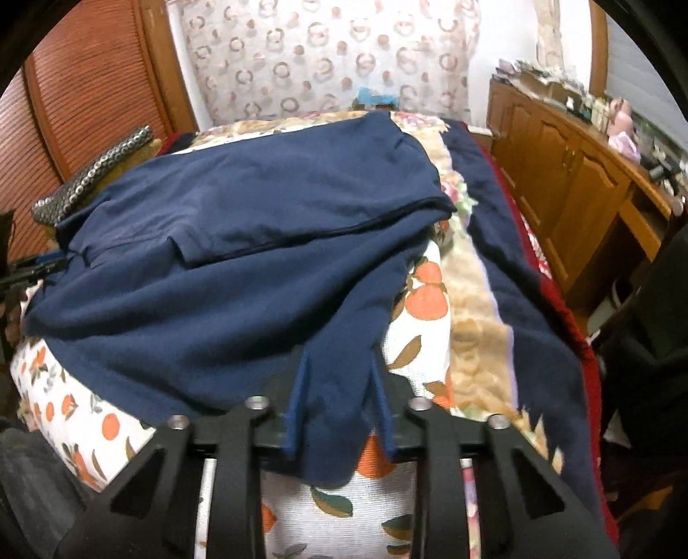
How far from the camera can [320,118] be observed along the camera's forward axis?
1.201m

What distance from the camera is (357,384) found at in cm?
10.9

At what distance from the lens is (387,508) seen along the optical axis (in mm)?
84

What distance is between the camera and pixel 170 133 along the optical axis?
42.94 inches

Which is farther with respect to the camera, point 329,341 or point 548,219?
point 548,219

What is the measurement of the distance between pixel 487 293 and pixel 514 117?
61.72 inches

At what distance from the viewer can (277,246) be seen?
0.590 feet

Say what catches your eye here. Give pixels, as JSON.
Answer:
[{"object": "wooden cabinet", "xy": [571, 180]}, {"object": "slatted wooden panel", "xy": [85, 81]}]

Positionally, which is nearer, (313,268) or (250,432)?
(250,432)

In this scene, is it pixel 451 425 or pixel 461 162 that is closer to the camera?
pixel 451 425

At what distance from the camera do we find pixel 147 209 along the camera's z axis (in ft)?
0.809

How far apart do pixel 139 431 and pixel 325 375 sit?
0.130m

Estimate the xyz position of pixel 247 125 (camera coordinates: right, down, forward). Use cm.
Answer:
(-51.6, -91.9, 126.2)

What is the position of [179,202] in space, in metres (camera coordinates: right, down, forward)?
(-0.167, -0.088, 0.235)

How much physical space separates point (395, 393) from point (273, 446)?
45 mm

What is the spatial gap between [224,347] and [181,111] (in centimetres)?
247.1

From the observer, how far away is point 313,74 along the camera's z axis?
1547 mm

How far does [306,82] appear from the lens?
5.255ft
